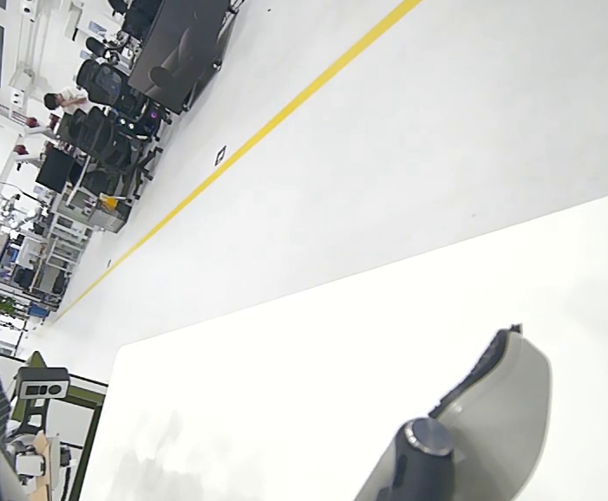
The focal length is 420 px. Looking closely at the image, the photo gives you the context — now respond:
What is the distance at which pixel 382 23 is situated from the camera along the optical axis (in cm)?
182.8

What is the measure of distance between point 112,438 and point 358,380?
647 millimetres

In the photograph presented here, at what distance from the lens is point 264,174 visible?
2122 millimetres

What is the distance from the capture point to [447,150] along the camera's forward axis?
128.4 centimetres

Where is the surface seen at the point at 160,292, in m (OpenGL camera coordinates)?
(-0.916, -0.254, -2.513)

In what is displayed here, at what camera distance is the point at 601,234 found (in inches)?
10.45

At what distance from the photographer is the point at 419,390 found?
0.310 meters

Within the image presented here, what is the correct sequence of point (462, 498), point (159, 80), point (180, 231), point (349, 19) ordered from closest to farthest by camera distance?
point (462, 498) → point (349, 19) → point (180, 231) → point (159, 80)

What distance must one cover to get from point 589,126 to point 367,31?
1158 millimetres

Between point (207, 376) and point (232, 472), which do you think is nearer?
point (232, 472)

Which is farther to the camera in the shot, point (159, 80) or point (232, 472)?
point (159, 80)

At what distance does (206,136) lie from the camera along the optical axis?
2.935 metres

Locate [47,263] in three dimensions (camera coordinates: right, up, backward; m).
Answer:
(-3.080, -0.112, -4.499)

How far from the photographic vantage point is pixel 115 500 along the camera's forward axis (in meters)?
0.637

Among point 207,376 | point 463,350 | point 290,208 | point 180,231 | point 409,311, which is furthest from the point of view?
point 180,231

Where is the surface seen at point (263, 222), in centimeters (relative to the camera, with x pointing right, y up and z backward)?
(-19.6, 13.1, -192.8)

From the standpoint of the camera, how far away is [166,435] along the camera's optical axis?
58.8 cm

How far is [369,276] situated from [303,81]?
1.953m

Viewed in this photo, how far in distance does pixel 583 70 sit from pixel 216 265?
1.550 meters

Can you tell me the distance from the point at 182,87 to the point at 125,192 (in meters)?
1.077

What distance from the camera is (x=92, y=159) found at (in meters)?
3.365

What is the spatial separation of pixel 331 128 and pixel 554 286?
1630 millimetres

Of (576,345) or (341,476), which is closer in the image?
(576,345)
